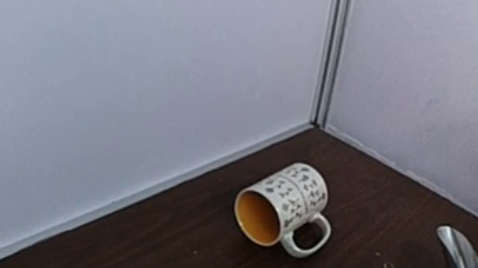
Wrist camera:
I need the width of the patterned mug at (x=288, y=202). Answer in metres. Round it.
Maybe 0.13m.

